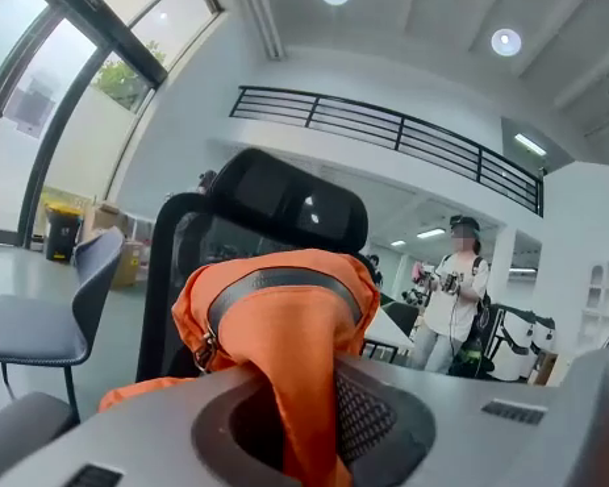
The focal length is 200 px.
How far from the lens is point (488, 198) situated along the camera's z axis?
90.90 inches

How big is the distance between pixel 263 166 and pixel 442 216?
165.26 inches

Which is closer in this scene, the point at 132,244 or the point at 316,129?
the point at 132,244

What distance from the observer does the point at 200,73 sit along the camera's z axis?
88.82 inches

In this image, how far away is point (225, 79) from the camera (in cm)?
275.6

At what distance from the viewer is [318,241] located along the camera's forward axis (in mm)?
453

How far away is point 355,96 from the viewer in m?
2.881

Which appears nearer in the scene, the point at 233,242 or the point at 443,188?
the point at 233,242

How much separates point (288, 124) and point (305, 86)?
3.137 ft

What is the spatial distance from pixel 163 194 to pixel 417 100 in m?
4.419

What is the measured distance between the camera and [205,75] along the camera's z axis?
236.7cm

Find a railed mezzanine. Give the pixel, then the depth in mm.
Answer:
[391, 133], 2753 mm

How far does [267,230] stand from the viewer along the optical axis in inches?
16.58

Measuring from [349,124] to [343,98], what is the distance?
0.569 m

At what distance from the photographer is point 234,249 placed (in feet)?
1.257

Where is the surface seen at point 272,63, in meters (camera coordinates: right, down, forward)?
(-0.662, -3.668, 3.217)

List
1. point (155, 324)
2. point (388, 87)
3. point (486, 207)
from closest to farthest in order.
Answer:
1. point (155, 324)
2. point (486, 207)
3. point (388, 87)

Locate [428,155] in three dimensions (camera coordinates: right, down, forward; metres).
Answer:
(1.928, -1.380, 2.654)
